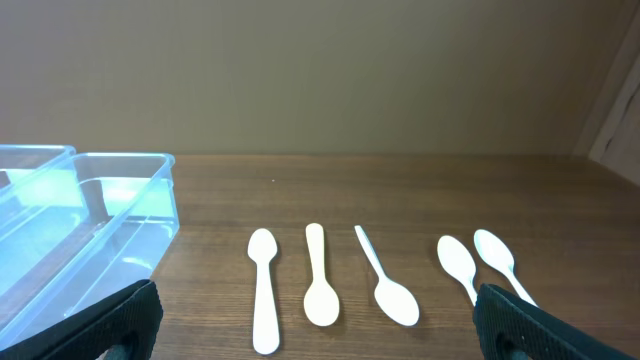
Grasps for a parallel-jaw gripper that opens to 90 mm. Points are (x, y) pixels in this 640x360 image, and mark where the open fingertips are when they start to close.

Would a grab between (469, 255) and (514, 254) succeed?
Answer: Yes

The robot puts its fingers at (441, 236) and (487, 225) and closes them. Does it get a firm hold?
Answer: No

